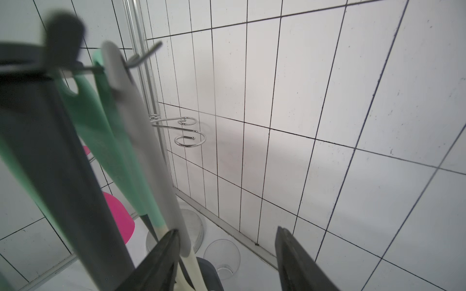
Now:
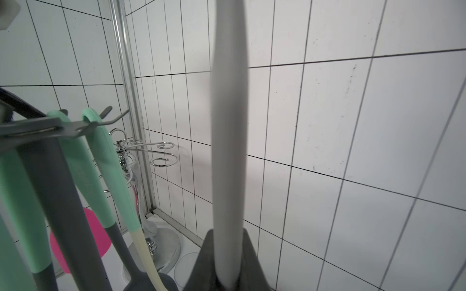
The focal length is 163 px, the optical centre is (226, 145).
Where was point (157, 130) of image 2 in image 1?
[174, 103]
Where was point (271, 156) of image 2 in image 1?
[326, 135]
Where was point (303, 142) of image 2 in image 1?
[382, 117]
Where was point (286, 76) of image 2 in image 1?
[371, 18]
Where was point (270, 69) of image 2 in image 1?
[344, 10]
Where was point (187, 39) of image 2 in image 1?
out of view
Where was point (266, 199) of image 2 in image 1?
[310, 186]
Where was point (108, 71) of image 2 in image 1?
[114, 32]
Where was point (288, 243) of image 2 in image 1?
[332, 234]
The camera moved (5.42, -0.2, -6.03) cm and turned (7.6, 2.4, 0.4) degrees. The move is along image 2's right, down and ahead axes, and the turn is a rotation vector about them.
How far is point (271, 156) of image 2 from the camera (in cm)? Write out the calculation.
Match in image 1: (326, 135)
Lens distortion: small
Without the rotation = (326, 135) rotated by (-7.6, -2.4, -0.4) degrees = (317, 156)
Shift in x = 317 − 271 = 46 px
Pixels from centre = 317 − 226 = 91 px
Depth = (focal length × move right − pixels from centre × move ahead) ÷ shift = (163 × 5.42 − 91 × (-6.03)) ÷ 46 = (883.46 − (-548.73)) ÷ 46 = 1432.19 ÷ 46 = 31.1 cm
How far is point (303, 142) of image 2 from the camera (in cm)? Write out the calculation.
Match in image 1: (382, 117)
Lens distortion: small
Without the rotation = (382, 117) rotated by (-7.6, -2.4, -0.4) degrees = (367, 139)
Shift in x = 367 − 303 = 64 px
Pixels from centre = 367 − 226 = 141 px
Depth = (focal length × move right − pixels from centre × move ahead) ÷ shift = (163 × 5.42 − 141 × (-6.03)) ÷ 64 = (883.46 − (-850.23)) ÷ 64 = 1733.69 ÷ 64 = 27.1 cm
